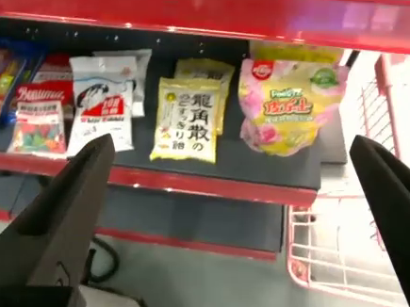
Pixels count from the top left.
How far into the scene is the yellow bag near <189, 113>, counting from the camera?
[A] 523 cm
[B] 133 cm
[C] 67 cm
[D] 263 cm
[C] 67 cm
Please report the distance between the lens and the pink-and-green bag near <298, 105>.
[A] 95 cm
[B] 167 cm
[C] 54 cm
[C] 54 cm
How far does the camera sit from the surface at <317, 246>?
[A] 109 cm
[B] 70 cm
[A] 109 cm
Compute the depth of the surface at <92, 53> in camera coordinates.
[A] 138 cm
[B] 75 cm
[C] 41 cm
[B] 75 cm
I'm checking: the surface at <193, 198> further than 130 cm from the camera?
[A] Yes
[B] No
[B] No
